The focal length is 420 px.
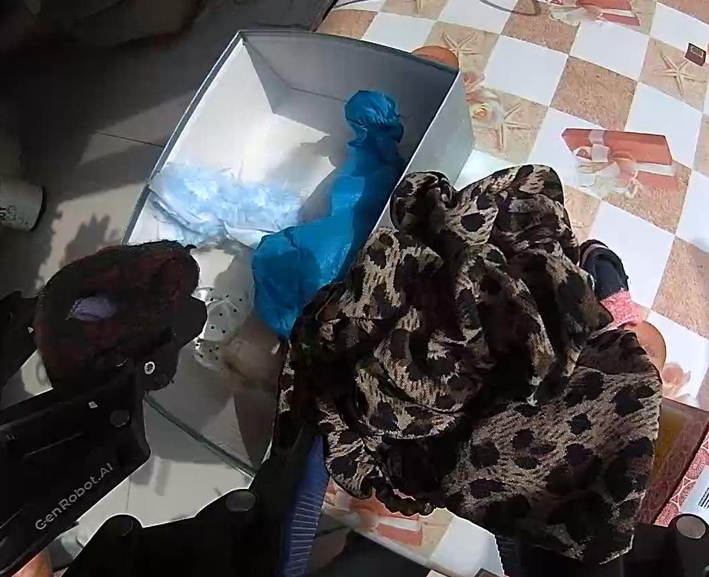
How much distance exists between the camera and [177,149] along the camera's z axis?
0.32m

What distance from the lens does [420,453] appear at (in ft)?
0.29

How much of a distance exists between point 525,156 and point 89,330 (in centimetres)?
31.4

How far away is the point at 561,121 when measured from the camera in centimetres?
29.8

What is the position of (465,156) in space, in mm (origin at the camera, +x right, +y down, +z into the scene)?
(86, -106, 315)

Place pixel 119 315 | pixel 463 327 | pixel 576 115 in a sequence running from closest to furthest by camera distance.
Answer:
pixel 463 327, pixel 119 315, pixel 576 115

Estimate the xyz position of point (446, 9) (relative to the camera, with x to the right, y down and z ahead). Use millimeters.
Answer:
(83, -282, 349)

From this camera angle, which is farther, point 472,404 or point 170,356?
point 170,356

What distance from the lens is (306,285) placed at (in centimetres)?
25.3

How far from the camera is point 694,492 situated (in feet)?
0.37

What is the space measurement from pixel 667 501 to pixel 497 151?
0.917 ft

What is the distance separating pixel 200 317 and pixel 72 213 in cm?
175.5

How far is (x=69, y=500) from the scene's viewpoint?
9.0 cm

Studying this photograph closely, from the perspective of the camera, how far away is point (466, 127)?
28.7 centimetres

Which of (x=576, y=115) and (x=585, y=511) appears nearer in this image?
(x=585, y=511)

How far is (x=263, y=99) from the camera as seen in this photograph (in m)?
0.38

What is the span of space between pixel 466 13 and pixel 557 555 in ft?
1.42
